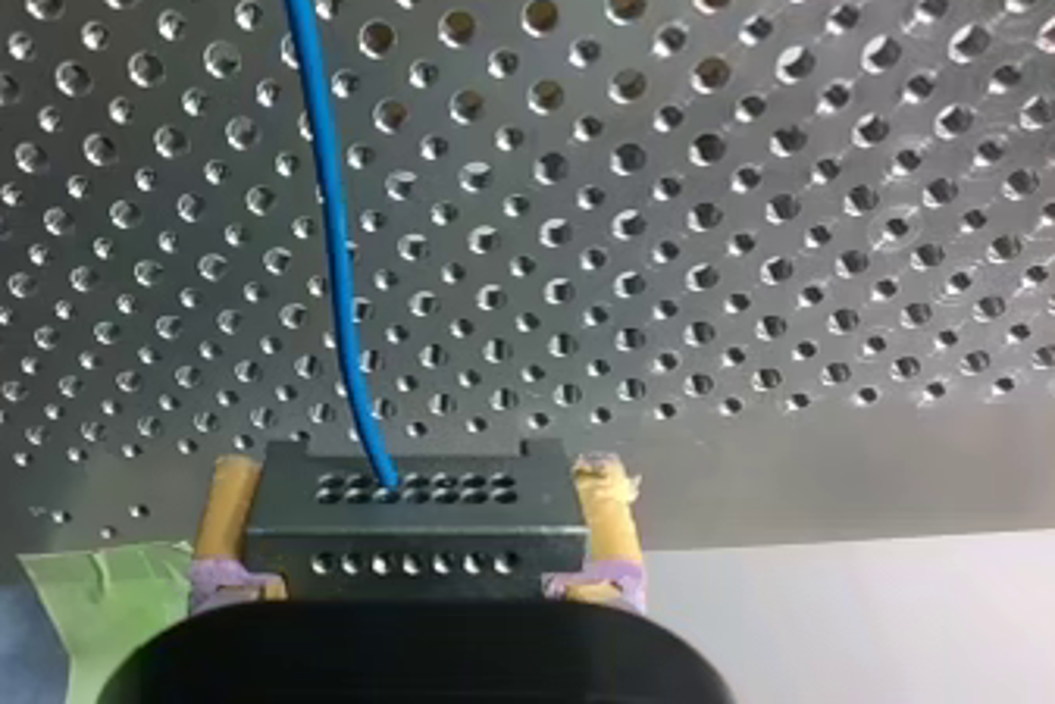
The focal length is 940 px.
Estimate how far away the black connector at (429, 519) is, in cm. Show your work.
Real size ≈ 3.9 cm
Endpoints: (248, 519), (580, 519)
Apparent size = 580 - 248 = 332 px
Depth = focal length × real size / apparent size = 940 × 3.9 / 332 = 11.0 cm
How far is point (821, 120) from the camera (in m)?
0.241
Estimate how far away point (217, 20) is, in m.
0.234
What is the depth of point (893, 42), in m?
0.229
